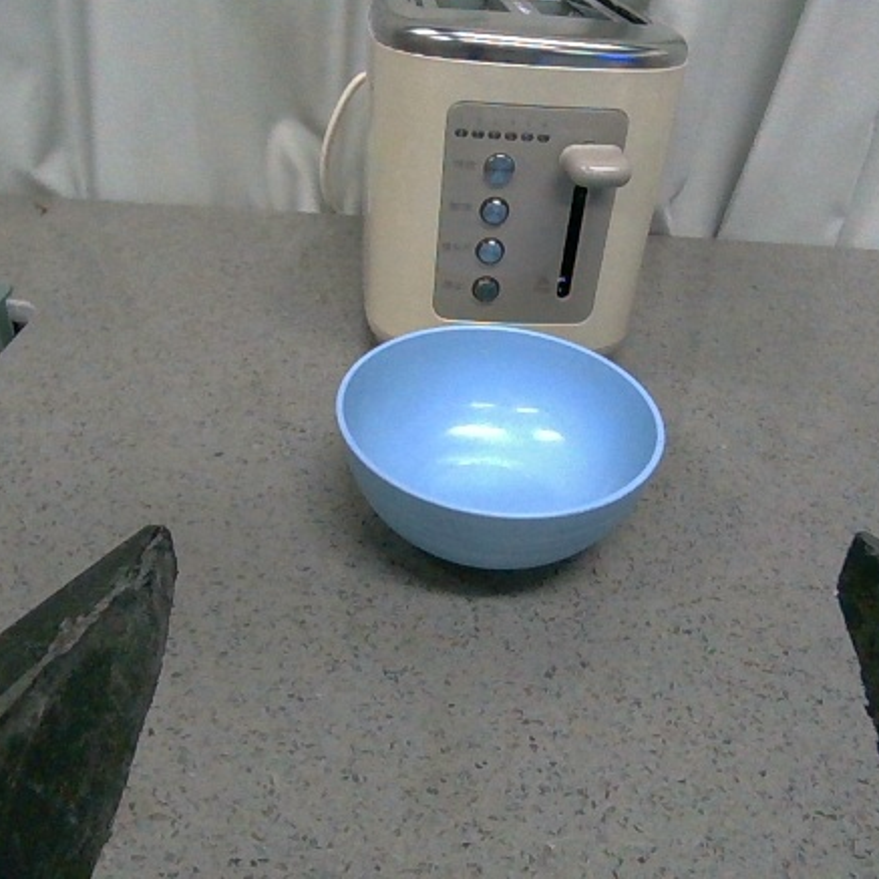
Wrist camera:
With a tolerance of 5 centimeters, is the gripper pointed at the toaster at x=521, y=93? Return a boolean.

True

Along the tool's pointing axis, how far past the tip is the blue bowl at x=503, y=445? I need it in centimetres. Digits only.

26.1

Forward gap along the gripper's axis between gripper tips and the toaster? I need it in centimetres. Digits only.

32.0

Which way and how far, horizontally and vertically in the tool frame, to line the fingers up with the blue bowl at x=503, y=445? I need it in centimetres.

right 2.9; down 15.1

